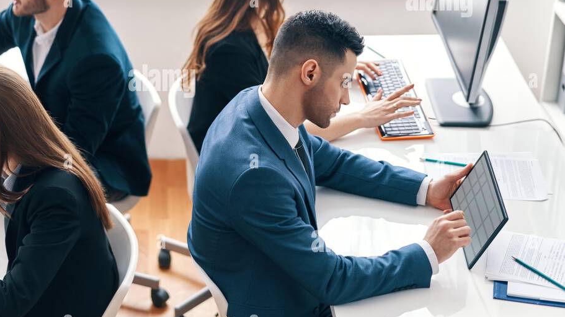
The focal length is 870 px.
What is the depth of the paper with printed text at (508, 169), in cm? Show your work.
Edge pixels: (430, 176), (544, 176)
Physical span ≈ 32.8 cm
Span in the image = 544 - 430 = 114 px
Depth = focal length * physical span / span in the image = 870 * 32.8 / 114 = 250.3 cm
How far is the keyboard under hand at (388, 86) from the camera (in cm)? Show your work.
Edge pixels: (378, 59), (415, 139)
Physical span ≈ 29.9 cm
Span in the image = sqrt((415 - 378)^2 + (139 - 59)^2) = 88 px
Depth = focal length * physical span / span in the image = 870 * 29.9 / 88 = 295.6 cm
